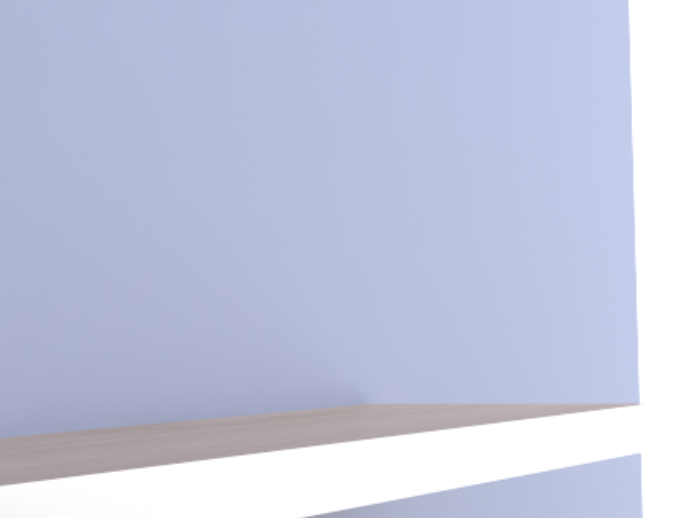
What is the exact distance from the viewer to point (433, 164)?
7.42ft

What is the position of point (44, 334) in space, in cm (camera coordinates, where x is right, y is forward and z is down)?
(-33, 164, 9)

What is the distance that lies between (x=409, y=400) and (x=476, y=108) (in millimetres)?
517

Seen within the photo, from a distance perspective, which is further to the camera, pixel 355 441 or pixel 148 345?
pixel 148 345

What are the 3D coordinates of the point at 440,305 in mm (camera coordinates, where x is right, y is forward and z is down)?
(149, 2252, 73)

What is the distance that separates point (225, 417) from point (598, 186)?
112cm

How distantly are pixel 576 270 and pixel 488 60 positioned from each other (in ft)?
1.46

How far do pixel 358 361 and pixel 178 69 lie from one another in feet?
1.65

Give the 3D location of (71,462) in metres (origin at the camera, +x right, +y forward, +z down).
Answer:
(-0.22, 1.19, 0.17)

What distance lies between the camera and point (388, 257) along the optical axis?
2.15m

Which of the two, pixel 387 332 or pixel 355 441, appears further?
pixel 387 332

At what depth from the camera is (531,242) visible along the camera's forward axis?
8.15 ft

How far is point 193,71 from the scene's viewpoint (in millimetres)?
1853

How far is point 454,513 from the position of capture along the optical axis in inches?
88.5

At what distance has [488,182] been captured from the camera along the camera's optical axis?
7.82 feet

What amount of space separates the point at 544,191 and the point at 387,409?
769mm

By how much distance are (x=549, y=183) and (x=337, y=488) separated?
53.1 inches

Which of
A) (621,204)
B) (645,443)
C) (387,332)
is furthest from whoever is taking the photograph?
(621,204)

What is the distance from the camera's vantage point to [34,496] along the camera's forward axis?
103 centimetres

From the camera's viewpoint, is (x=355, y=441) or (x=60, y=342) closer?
(x=355, y=441)

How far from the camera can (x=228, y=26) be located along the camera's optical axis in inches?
75.2

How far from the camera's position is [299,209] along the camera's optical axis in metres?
2.00

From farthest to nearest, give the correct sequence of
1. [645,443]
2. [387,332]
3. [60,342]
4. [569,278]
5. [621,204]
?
[621,204]
[569,278]
[387,332]
[645,443]
[60,342]
